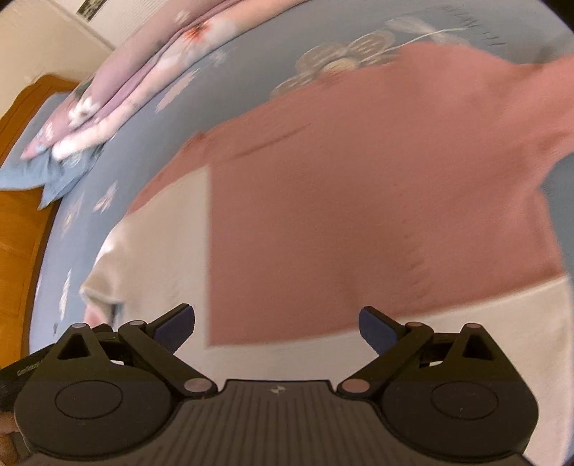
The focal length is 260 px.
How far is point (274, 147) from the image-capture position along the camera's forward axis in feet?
0.846

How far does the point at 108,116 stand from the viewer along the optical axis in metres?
0.683

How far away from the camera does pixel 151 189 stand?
35.4 centimetres

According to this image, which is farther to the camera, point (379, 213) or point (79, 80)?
point (79, 80)

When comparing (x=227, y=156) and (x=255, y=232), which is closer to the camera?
(x=255, y=232)

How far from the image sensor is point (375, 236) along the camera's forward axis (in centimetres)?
17.6

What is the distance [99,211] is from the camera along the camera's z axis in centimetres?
52.5

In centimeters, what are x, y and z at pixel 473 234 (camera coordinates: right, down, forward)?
(12.7, -0.7, 13.9)

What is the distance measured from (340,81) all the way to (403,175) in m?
0.146

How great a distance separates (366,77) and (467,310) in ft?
0.782

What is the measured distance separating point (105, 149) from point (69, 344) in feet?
3.063

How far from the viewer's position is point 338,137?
222 mm

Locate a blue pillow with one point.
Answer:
(32, 172)

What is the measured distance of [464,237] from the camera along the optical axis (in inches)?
5.59

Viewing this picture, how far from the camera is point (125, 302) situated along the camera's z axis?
29.9 centimetres

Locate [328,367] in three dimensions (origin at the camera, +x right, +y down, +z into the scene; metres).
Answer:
(0.034, 0.080, 0.163)

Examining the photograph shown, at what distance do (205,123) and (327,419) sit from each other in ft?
1.368

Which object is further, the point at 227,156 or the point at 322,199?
the point at 227,156
